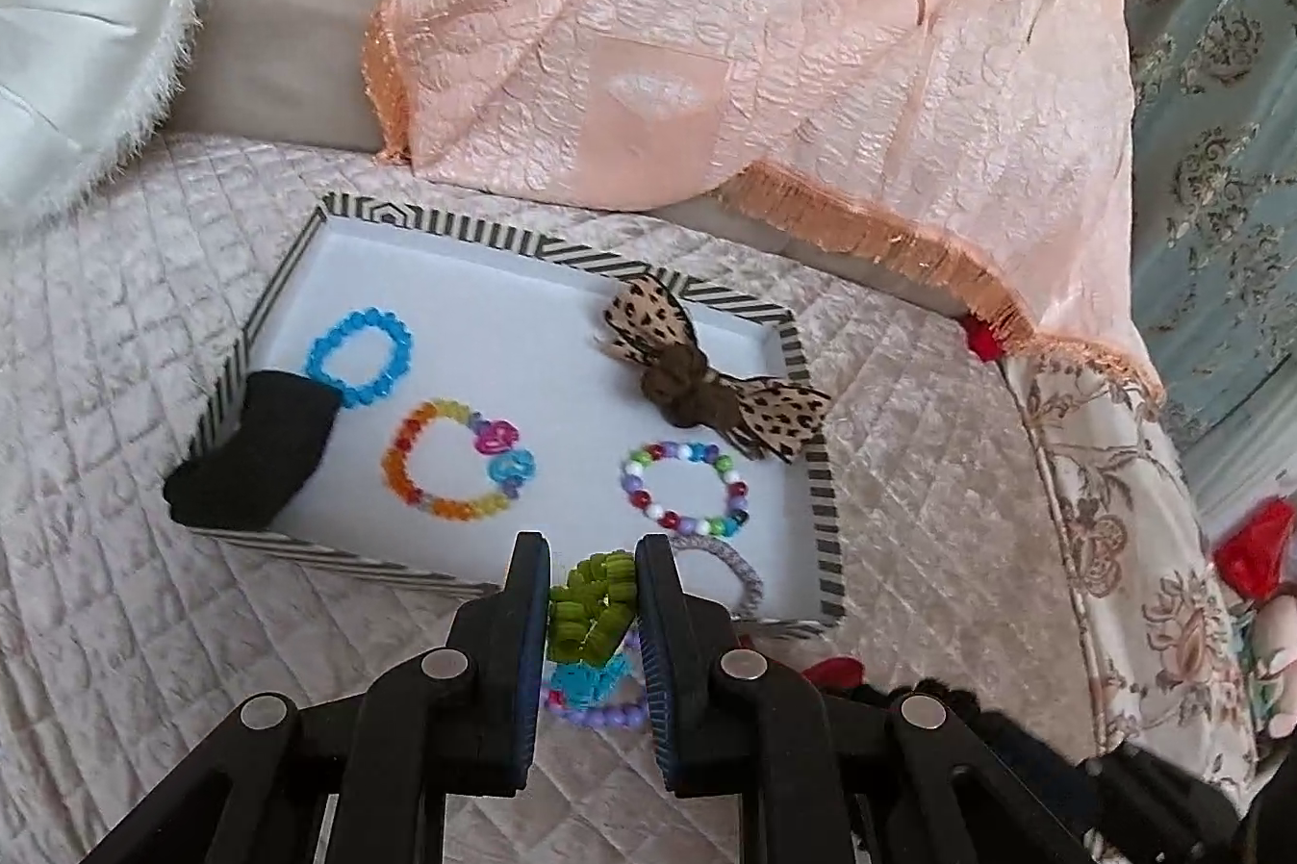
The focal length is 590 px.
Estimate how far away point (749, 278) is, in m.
0.476
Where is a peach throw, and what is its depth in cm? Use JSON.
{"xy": [838, 7], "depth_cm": 34.0}
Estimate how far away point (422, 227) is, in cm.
36.0
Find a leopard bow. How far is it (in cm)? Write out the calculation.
Pixel: (764, 415)
Opposite edges: (605, 311), (801, 445)
Size in the image = √((801 − 605)² + (445 − 311)²) = 237 px
Actual size ≈ 14.5 cm
Distance from the camera = focal length × actual size ÷ size in the image = 590 × 14.5 ÷ 237 = 36.1 cm
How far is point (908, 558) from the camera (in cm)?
35.4
